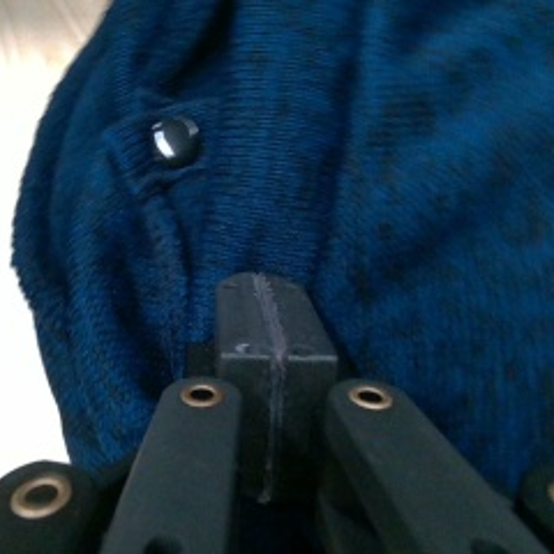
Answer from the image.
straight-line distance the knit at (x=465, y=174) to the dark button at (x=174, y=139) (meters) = 0.070
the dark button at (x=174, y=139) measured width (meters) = 0.011
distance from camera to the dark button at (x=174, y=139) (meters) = 0.128
